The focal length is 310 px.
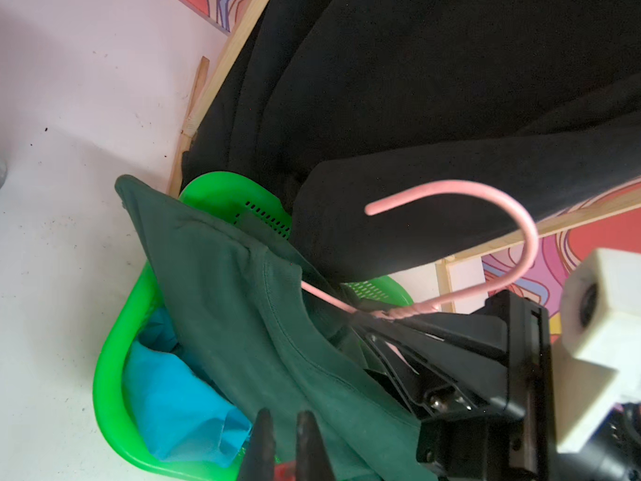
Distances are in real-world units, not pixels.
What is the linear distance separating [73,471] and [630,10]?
46.9 centimetres

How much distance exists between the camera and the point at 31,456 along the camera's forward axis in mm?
222

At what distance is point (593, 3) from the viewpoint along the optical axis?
18.8 cm

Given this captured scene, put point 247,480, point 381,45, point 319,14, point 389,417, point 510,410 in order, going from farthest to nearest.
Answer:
point 319,14 > point 381,45 > point 389,417 > point 510,410 > point 247,480

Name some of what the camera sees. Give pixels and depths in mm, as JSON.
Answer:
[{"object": "turquoise t-shirt", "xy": [177, 404], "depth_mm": 225}]

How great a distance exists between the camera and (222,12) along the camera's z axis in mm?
547

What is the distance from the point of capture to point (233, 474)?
234 mm

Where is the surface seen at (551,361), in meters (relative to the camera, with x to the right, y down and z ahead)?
(0.118, 0.060, 0.180)

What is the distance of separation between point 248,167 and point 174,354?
0.237 meters

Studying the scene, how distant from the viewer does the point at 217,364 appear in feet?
0.759

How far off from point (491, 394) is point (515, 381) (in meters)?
0.015

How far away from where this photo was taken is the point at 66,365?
10.08 inches

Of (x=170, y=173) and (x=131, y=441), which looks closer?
(x=131, y=441)

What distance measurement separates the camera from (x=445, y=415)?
19.0 centimetres

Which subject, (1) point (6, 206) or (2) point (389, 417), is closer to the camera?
(2) point (389, 417)

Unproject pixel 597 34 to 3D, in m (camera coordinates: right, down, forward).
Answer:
(0.142, -0.101, 0.189)

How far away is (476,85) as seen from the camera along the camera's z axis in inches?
8.95

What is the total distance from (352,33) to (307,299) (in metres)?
0.203
